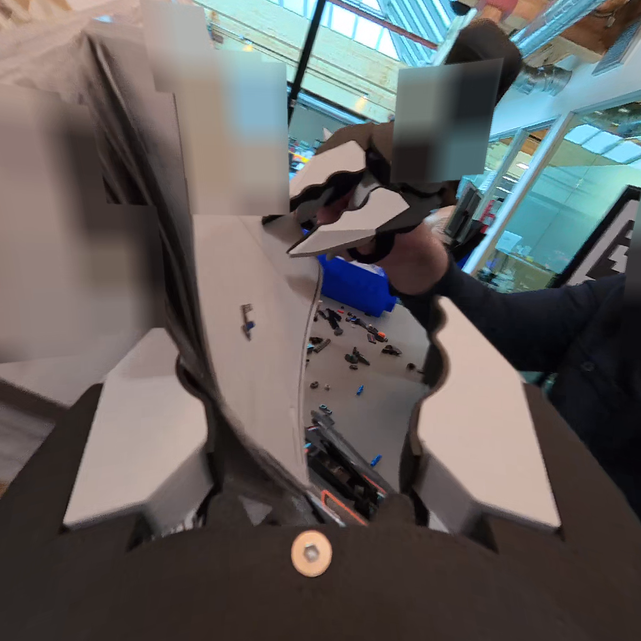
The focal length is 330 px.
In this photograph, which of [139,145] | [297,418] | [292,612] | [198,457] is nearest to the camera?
[292,612]

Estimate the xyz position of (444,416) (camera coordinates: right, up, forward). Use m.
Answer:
(0.028, -0.022, 0.076)

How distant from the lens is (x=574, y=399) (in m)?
0.487

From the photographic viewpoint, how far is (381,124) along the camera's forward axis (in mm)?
266

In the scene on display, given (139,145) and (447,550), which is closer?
(447,550)

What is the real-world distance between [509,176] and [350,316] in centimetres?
528.6

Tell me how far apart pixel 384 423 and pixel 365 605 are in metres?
0.434

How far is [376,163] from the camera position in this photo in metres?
0.261

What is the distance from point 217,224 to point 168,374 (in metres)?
0.087

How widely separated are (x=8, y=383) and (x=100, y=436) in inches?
1.59

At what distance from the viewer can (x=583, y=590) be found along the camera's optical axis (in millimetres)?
49

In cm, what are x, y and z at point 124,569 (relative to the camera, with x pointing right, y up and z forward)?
(-2.9, -3.6, 4.6)

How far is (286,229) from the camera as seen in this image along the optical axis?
9.32 inches

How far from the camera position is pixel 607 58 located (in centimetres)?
312.0

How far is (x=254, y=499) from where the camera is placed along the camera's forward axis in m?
0.183

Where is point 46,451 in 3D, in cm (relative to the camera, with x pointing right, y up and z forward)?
(-5.7, -2.7, 6.6)

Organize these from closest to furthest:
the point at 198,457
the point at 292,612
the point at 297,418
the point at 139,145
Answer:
the point at 292,612
the point at 198,457
the point at 139,145
the point at 297,418

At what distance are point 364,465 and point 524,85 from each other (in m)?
5.438

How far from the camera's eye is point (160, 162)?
0.092 metres

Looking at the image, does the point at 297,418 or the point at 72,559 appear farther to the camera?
the point at 297,418

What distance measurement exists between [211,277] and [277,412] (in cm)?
7.0

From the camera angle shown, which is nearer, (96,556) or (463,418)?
(96,556)

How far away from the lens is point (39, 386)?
0.298 ft
